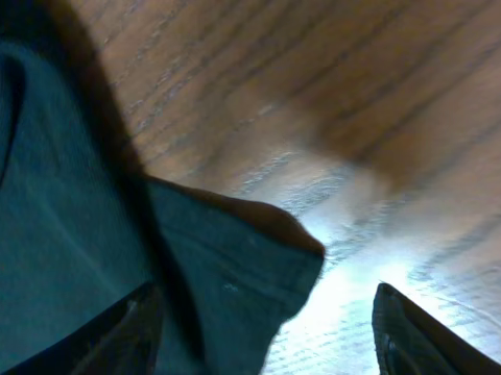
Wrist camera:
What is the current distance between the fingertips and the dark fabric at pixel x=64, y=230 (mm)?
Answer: roughly 90 mm
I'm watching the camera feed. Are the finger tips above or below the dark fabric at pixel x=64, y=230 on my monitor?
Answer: below
